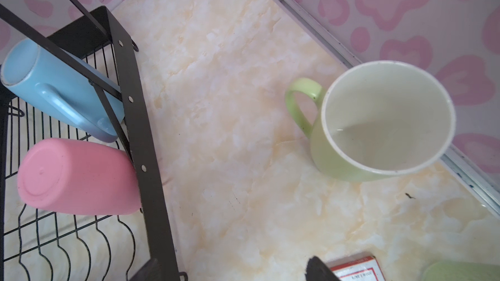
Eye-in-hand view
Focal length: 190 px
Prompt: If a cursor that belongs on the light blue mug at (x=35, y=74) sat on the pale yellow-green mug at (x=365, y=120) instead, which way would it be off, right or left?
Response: right

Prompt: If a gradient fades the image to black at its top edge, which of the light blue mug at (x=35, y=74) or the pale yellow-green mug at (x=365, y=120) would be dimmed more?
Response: the light blue mug

